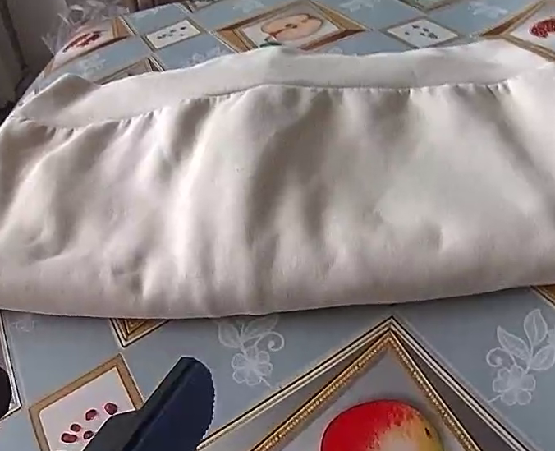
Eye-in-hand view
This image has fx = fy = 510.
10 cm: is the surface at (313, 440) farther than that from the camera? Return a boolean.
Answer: true
